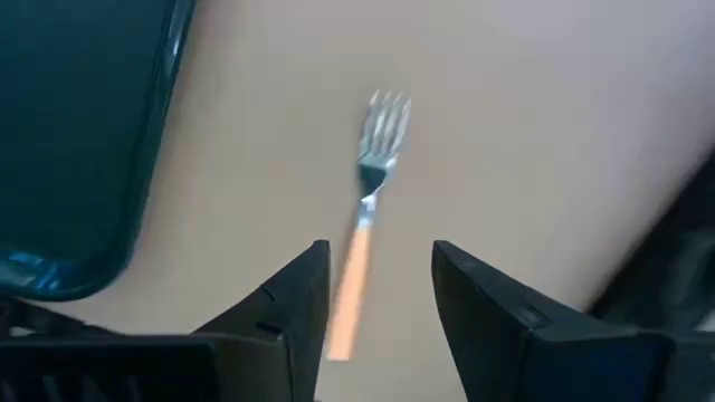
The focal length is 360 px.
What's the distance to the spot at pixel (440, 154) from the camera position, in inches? around 9.7 in
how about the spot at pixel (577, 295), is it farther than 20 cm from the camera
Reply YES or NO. YES
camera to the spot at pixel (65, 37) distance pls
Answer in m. around 0.219 m
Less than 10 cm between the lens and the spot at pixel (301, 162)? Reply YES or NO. NO
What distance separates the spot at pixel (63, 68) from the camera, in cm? around 22.5 cm
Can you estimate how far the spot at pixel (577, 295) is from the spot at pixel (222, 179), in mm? around 281 mm
